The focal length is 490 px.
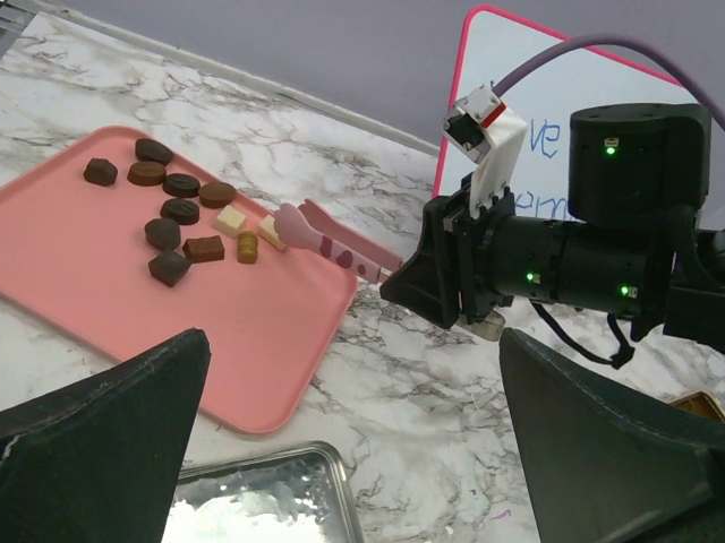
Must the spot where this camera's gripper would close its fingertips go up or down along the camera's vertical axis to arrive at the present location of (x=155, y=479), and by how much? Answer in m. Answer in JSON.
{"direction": "down", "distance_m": 0.027}

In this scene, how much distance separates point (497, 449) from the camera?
0.490m

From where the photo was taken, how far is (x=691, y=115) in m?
0.242

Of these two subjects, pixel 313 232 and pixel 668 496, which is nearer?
pixel 668 496

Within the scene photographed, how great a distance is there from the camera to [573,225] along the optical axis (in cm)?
31.1

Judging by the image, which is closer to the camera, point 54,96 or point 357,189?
point 54,96

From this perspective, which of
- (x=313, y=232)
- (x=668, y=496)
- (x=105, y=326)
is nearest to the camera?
(x=668, y=496)

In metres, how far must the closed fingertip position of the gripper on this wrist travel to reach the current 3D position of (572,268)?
0.204

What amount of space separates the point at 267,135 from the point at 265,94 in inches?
3.24

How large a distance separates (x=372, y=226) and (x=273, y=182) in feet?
0.420

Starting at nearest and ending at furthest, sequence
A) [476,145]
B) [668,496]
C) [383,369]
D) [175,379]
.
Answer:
[668,496] < [175,379] < [476,145] < [383,369]

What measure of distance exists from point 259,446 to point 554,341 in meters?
0.406

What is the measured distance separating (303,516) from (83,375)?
0.198 meters

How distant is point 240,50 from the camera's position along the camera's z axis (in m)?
0.665

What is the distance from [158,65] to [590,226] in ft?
1.799

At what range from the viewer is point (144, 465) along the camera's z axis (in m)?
0.107

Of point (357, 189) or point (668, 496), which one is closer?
point (668, 496)

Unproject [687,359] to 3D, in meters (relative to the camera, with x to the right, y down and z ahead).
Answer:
(0.499, 0.135, 0.732)

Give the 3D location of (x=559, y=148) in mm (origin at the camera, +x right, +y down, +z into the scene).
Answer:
(239, -149, 588)

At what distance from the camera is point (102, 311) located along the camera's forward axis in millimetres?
402

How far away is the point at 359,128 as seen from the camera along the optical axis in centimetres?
72.0

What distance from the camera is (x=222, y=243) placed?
1.609ft

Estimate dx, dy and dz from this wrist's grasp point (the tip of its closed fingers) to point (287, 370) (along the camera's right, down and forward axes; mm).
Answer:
(-64, 68, 291)

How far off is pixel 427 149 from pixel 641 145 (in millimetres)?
524

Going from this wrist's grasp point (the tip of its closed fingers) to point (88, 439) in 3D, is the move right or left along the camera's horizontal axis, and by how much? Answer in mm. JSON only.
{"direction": "left", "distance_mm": 45}

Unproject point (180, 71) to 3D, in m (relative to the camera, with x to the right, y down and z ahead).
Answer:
(-0.227, -0.250, 0.620)

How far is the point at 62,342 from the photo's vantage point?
37.8cm
